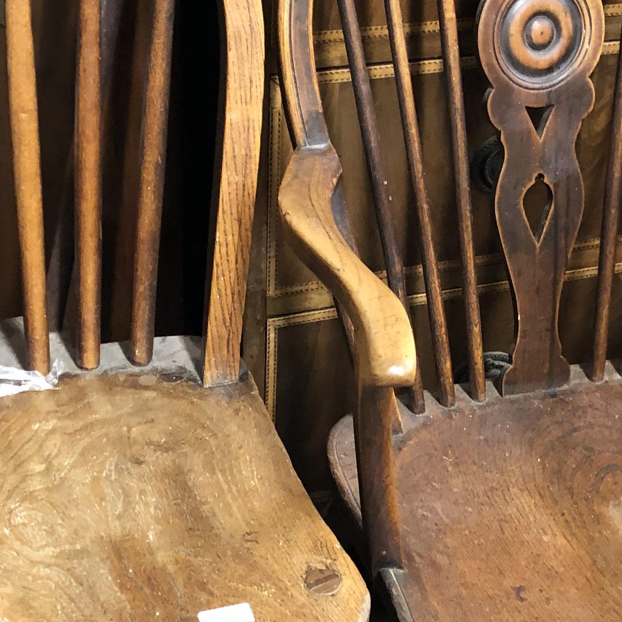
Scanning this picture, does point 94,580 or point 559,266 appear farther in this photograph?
point 559,266

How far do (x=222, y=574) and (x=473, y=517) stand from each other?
282 mm

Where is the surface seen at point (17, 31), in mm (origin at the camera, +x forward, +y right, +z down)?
(1201, -271, -255)

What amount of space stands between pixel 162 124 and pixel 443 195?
39cm

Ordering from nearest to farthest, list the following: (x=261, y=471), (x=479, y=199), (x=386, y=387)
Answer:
(x=386, y=387)
(x=261, y=471)
(x=479, y=199)

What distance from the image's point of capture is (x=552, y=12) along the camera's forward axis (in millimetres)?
1331

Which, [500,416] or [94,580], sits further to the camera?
[500,416]

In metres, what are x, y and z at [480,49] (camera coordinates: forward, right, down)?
(1.32, 0.17, -0.27)

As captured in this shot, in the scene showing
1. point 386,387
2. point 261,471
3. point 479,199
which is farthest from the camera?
point 479,199

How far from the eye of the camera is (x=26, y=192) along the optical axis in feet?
4.12

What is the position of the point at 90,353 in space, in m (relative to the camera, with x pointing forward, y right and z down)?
(1.32, -0.23, 0.05)

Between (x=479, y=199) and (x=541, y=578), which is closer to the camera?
(x=541, y=578)

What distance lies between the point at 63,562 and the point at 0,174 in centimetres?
62

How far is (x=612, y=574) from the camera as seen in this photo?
3.76 ft

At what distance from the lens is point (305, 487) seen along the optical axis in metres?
1.56

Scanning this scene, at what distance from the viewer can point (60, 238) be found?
4.41 ft

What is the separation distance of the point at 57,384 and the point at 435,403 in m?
0.41

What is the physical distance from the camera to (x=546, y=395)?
1390mm

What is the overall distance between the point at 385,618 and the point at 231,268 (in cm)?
38

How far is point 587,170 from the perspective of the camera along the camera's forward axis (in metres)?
1.57

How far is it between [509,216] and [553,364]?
0.18 meters

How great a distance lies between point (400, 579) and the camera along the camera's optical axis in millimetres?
1114

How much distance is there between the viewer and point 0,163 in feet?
5.05
